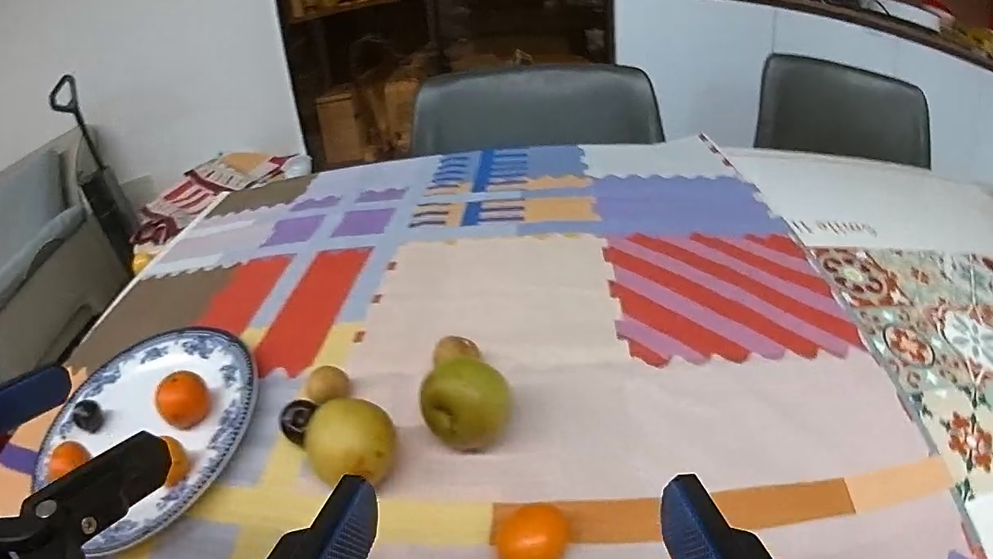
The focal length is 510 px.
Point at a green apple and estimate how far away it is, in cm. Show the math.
Location: (463, 396)
Edges: (429, 374), (502, 430)
Size in pixels = sqrt((502 - 429)**2 + (430 - 374)**2) = 92 px
Physical size ~ 4.8 cm
Distance from the camera = focal length * physical size / size in pixels = 510 * 4.8 / 92 = 26.6 cm
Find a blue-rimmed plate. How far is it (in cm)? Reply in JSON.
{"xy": [126, 381], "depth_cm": 33.1}
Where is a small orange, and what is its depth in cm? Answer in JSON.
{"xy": [532, 540], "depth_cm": 20.4}
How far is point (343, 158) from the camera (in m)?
1.34
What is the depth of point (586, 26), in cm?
113.9
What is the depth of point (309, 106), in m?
1.20
